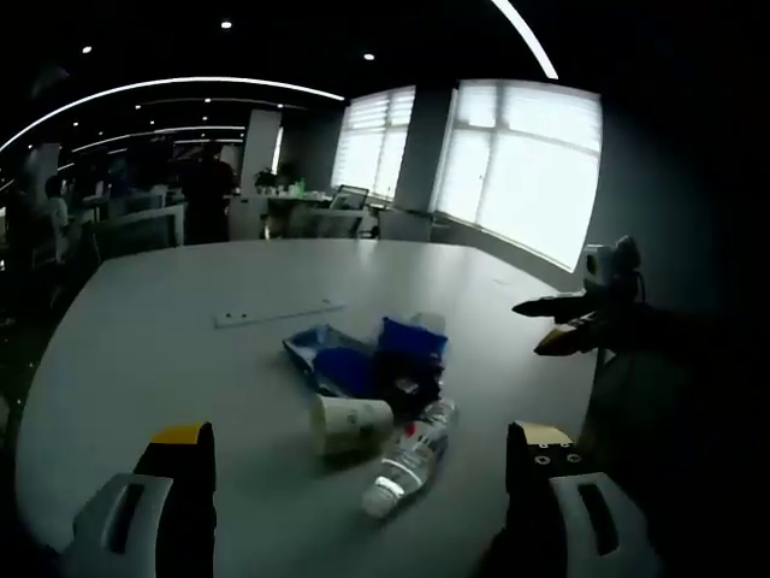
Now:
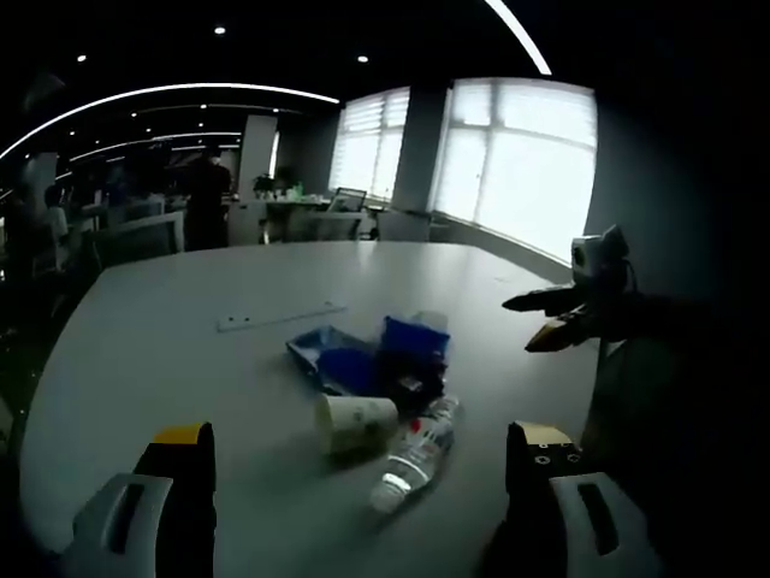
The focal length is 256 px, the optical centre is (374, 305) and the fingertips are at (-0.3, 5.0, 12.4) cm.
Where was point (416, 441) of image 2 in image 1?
[410, 445]
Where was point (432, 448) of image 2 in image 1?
[426, 453]
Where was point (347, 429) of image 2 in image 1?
[341, 431]
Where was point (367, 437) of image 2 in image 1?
[361, 440]
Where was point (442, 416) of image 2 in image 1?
[437, 420]
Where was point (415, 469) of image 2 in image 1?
[408, 473]
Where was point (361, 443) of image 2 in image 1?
[355, 446]
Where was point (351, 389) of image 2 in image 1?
[347, 390]
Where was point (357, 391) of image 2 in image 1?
[353, 393]
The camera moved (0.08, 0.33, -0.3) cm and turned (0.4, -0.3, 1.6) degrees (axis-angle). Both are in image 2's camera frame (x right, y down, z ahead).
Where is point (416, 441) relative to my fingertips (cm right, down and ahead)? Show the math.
Match in image 1: (410, 445)
Lens distortion: too large to triangulate
Depth: about 25.0 cm
Right of the camera: about 4.6 cm
Down from the camera: about 14.9 cm
From the fingertips = (right, down, depth) - fingertips = (4.6, 14.9, 25.0) - (-0.3, 5.0, 12.4) = (4.9, 9.9, 12.6) cm
Between the fingers? no
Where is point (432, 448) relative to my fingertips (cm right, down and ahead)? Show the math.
Match in image 1: (426, 453)
Lens distortion: too large to triangulate
Depth: about 24.3 cm
Right of the camera: about 6.3 cm
Down from the camera: about 15.6 cm
From the fingertips = (right, down, depth) - fingertips = (6.3, 15.6, 24.3) - (-0.3, 5.0, 12.4) = (6.6, 10.6, 11.9) cm
Between the fingers? no
